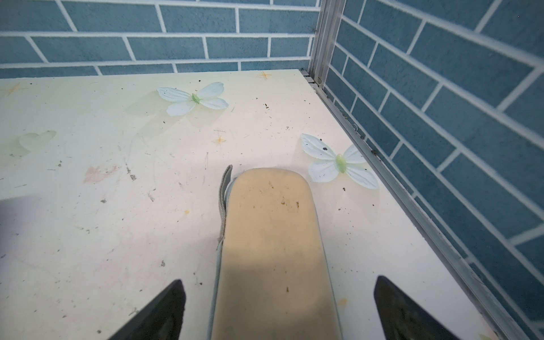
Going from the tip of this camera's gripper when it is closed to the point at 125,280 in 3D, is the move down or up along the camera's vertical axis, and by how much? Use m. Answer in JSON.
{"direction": "down", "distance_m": 0.024}

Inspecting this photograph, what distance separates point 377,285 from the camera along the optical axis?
9.2 cm

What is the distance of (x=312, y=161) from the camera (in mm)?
247

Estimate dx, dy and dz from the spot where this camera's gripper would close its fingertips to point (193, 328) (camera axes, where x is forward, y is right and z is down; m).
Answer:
(0.036, -0.057, 0.047)

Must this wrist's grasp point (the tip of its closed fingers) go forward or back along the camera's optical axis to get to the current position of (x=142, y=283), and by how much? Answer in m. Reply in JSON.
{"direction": "forward", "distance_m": 0.051}

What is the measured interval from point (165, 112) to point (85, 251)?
189 millimetres

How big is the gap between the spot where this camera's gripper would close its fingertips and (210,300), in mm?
77

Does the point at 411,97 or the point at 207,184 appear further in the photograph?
the point at 411,97

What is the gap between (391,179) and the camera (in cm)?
27.0

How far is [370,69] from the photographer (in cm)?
32.5

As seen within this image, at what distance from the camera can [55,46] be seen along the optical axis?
30.4 cm

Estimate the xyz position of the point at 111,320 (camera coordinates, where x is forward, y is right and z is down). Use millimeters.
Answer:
(131, -112, 92)

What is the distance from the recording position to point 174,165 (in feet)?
0.715

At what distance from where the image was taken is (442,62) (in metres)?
0.220

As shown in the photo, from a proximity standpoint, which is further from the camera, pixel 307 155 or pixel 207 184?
pixel 307 155

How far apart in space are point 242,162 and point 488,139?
255 millimetres

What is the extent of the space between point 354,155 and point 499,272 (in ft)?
0.604

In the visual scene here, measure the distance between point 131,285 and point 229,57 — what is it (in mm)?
368

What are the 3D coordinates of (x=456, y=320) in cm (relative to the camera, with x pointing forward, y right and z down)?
(15.6, 14.9, 11.0)

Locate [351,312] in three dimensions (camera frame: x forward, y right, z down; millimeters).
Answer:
(148, 60, 98)

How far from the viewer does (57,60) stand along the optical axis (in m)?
0.314

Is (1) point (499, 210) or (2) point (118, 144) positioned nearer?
(1) point (499, 210)

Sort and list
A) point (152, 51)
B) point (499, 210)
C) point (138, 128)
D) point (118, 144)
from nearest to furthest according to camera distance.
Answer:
point (499, 210), point (118, 144), point (138, 128), point (152, 51)

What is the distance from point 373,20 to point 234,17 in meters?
0.230

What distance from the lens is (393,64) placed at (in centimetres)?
28.2

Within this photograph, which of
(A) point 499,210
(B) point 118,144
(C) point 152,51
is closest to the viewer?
(A) point 499,210

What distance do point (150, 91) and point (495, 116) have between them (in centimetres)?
43.8
